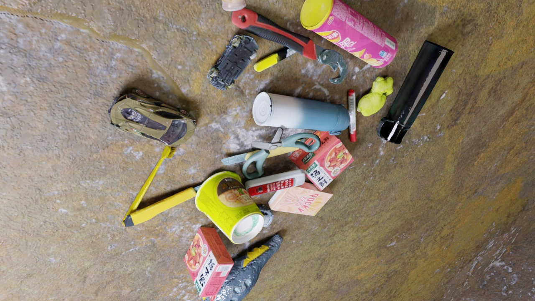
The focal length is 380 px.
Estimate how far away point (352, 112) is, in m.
0.881
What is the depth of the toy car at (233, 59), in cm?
65.5
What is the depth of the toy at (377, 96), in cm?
88.0
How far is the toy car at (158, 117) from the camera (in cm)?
64.6
